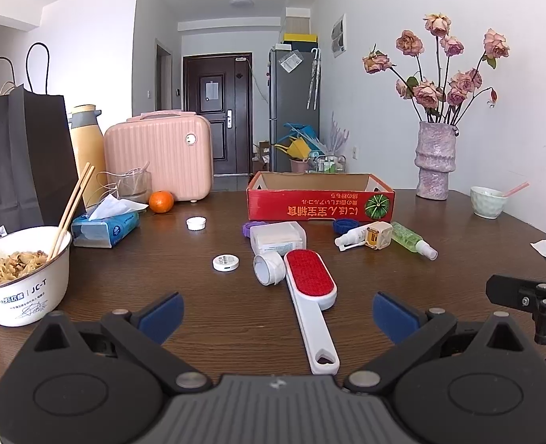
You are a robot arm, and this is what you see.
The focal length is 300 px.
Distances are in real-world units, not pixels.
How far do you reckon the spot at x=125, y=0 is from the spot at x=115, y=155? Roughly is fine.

2.8 m

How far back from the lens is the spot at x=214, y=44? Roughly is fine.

4.3 m

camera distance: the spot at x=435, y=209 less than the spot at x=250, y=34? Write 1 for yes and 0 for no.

1

